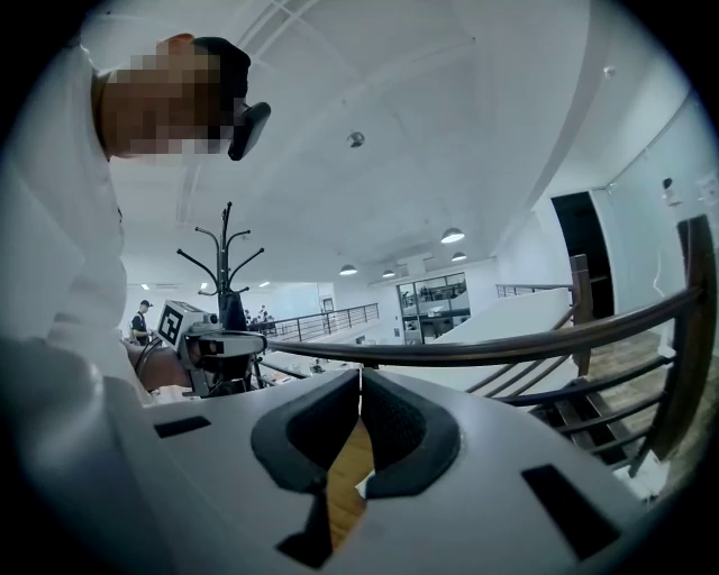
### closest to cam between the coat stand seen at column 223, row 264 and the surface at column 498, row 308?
the coat stand seen at column 223, row 264

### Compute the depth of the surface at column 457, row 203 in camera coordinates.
3.87 m

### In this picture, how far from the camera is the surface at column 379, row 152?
2.36 m

